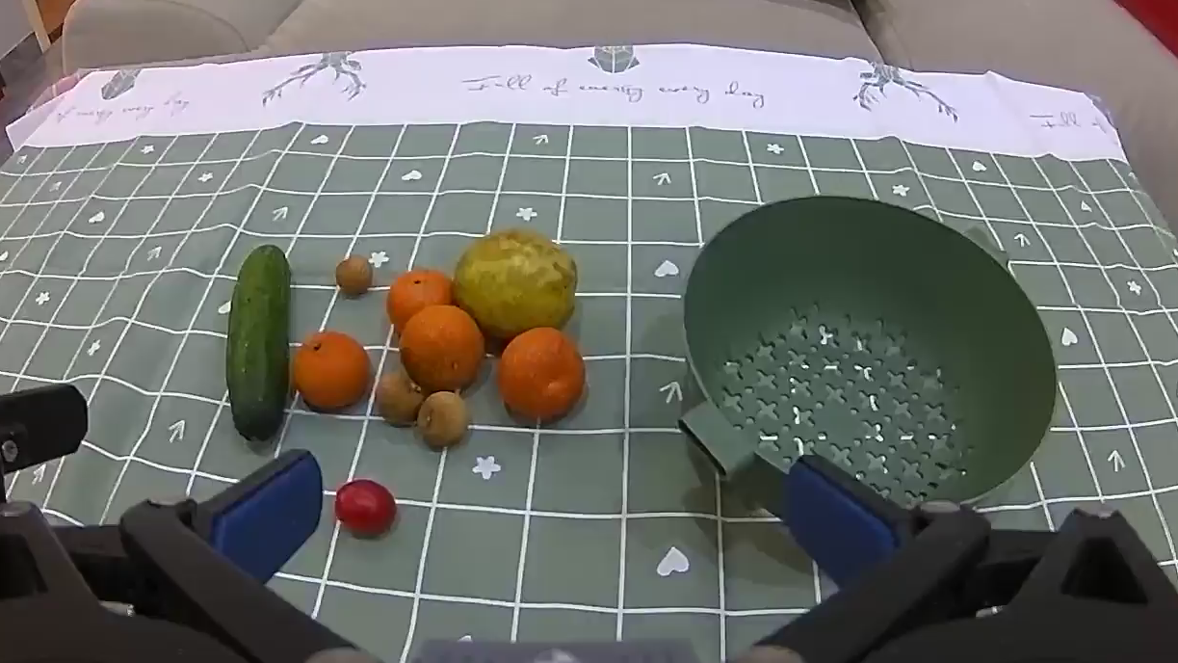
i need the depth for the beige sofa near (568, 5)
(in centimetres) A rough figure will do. 75 centimetres
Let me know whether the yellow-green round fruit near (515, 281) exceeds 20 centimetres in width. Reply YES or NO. NO
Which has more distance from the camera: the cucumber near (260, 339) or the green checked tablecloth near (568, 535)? the cucumber
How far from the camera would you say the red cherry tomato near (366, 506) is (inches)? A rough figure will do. 13 inches
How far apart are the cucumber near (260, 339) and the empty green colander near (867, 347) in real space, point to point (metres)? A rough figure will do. 0.35 metres
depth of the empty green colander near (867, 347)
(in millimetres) 398 millimetres
